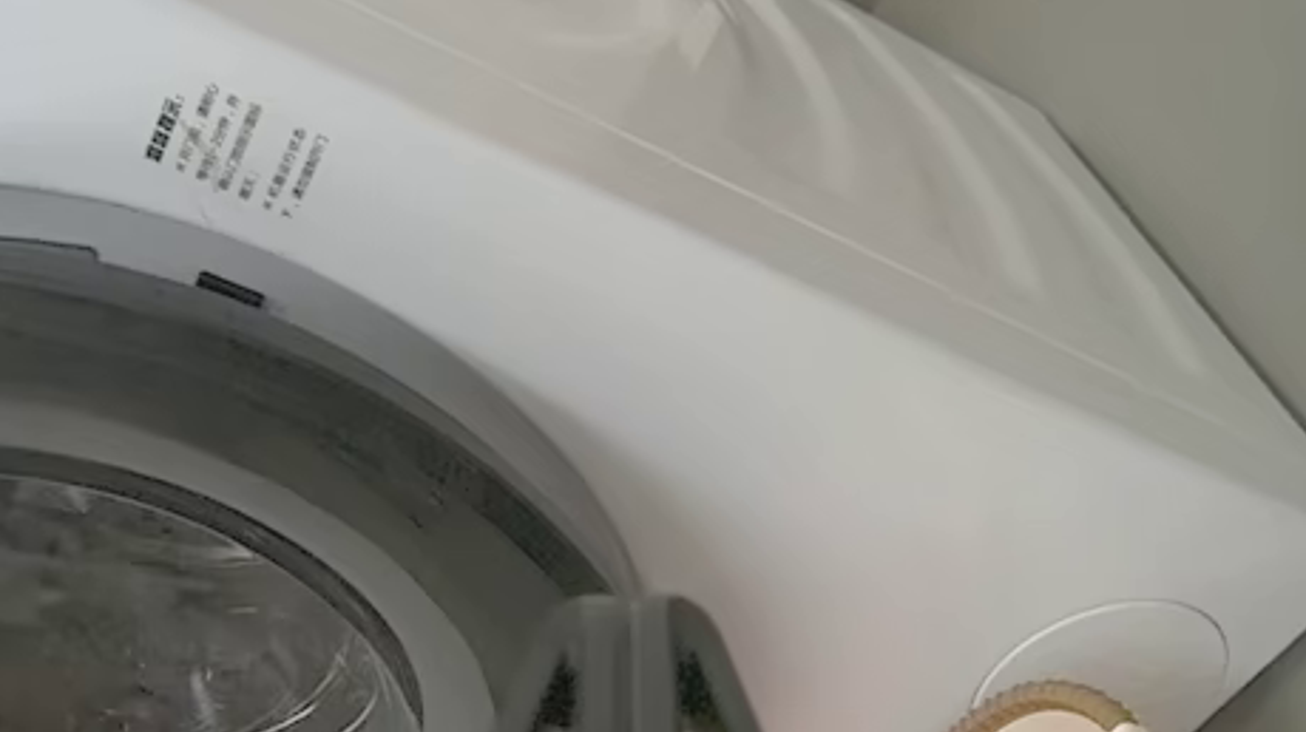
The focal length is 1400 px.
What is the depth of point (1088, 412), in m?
0.467
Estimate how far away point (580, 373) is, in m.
0.443
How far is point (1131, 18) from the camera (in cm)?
80.2
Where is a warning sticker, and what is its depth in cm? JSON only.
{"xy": [251, 154], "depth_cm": 39.4}
